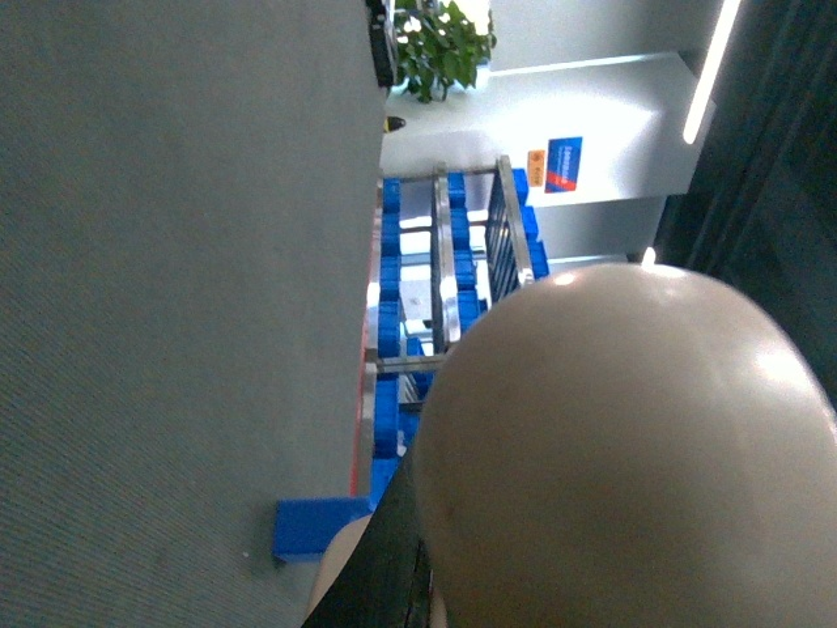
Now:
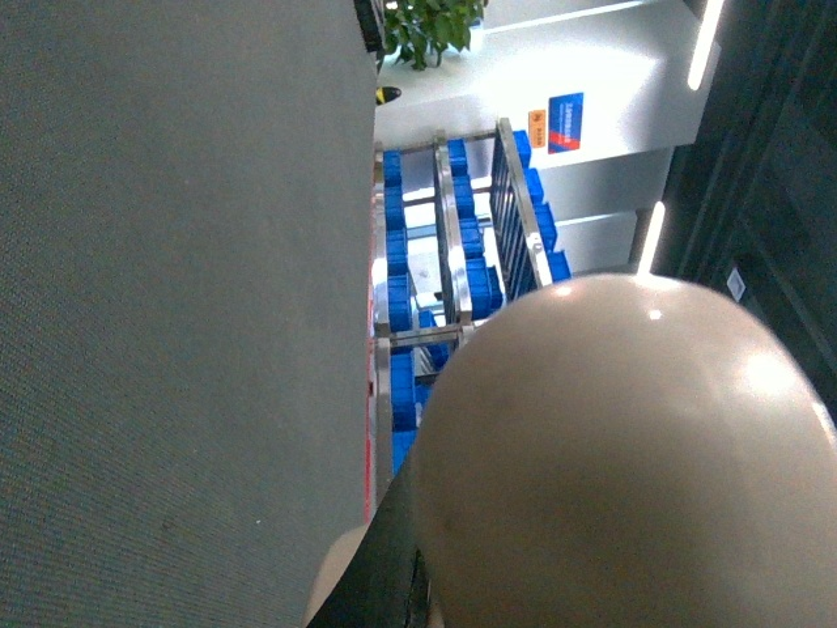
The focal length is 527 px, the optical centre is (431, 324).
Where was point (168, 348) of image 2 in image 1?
[175, 377]
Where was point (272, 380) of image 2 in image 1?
[269, 409]
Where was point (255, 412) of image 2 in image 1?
[251, 442]
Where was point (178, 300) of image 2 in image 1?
[189, 329]
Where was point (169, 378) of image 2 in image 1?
[174, 408]
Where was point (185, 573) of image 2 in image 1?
[172, 607]
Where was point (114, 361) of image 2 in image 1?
[125, 390]
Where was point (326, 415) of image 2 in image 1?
[316, 445]
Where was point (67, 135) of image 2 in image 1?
[103, 169]
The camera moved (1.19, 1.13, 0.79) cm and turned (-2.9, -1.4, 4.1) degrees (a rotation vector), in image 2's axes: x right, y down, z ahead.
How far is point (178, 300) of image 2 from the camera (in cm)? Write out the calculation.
Same point in image 1: (189, 329)
Lens distortion: small
Without the rotation = (189, 329) rotated by (2.9, 1.4, -4.1) degrees = (204, 319)
Parallax in x = 204 − 178 = 26 px
Pixels from centre = 204 − 431 = -227 px
Depth = (focal length × move right − pixels from centre × move ahead) ÷ parallax = (527 × 1.19 − (-227) × 0.79) ÷ 26 = (627.13 − (-179.33)) ÷ 26 = 806.46 ÷ 26 = 31.0 cm
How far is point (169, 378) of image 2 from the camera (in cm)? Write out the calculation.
Same point in image 1: (174, 408)
Lens distortion: small
Without the rotation = (174, 408) rotated by (2.9, 1.4, -4.1) degrees = (197, 397)
Parallax in x = 197 − 169 = 28 px
Pixels from centre = 197 − 431 = -234 px
Depth = (focal length × move right − pixels from centre × move ahead) ÷ parallax = (527 × 1.19 − (-234) × 0.79) ÷ 28 = (627.13 − (-184.86)) ÷ 28 = 811.99 ÷ 28 = 29.0 cm
